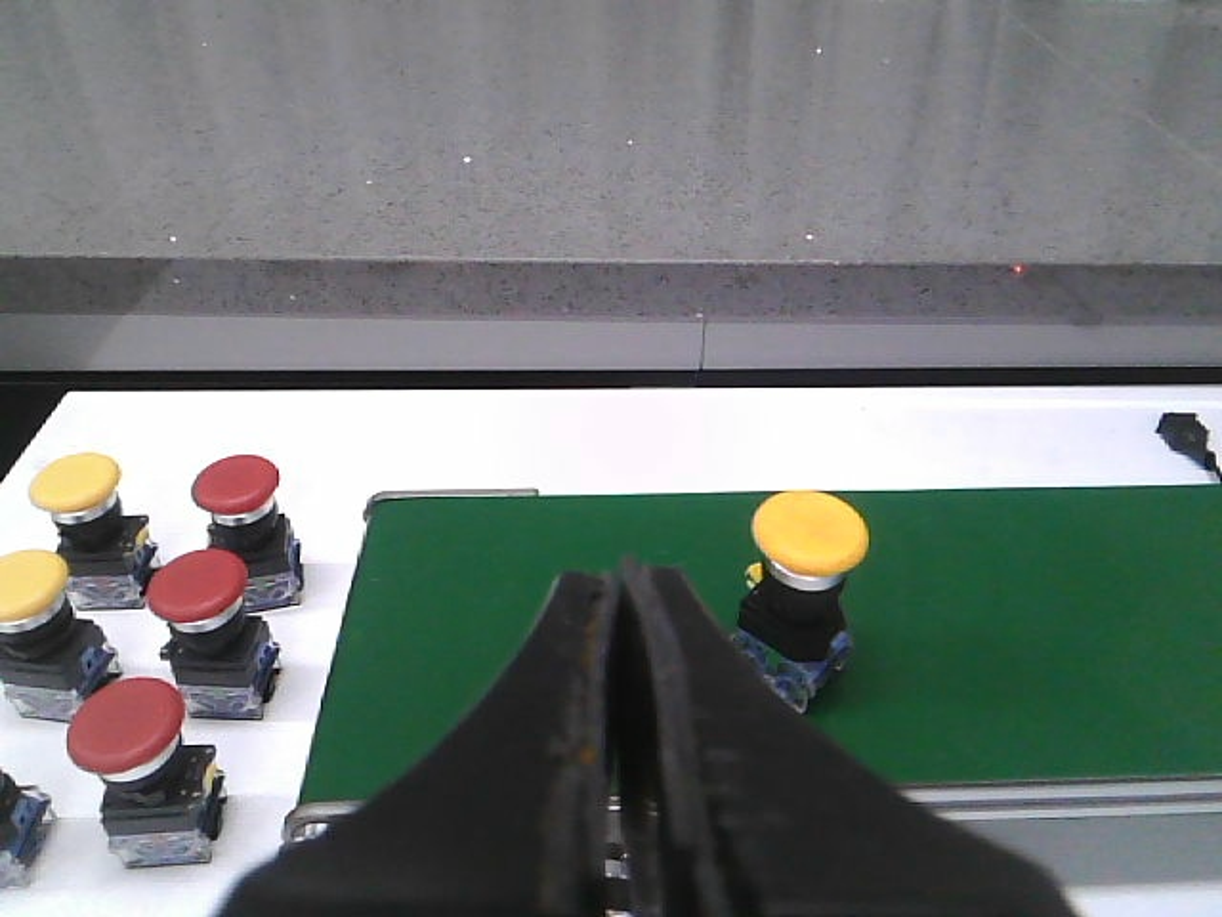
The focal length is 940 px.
Input: gripper aperture needed for the red button at (x=235, y=486)? Roughly is fine. Say it as you would aloud.
Output: four centimetres
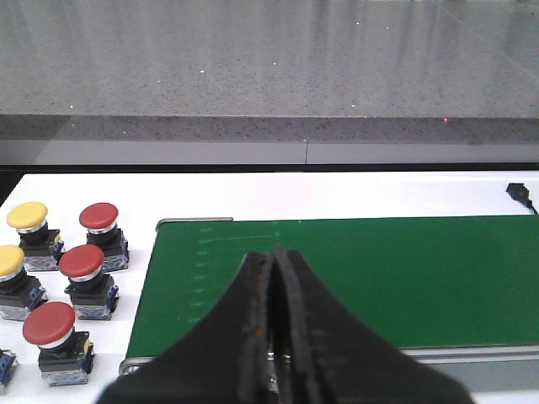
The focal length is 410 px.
Input: gripper aperture needed for the yellow button at (x=25, y=216)? Roughly is fine. Say it as you would aloud.
Output: four centimetres
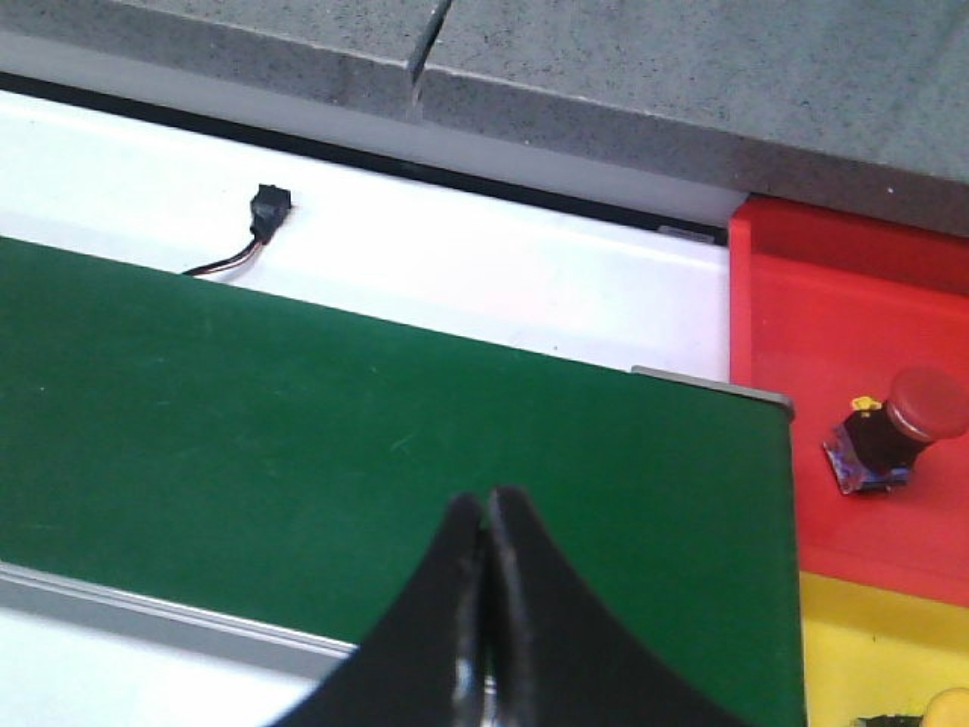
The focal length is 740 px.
Input: gripper aperture needed for the small black connector at (x=270, y=205)? Roughly is fine. Say it as you would aloud.
Output: two centimetres
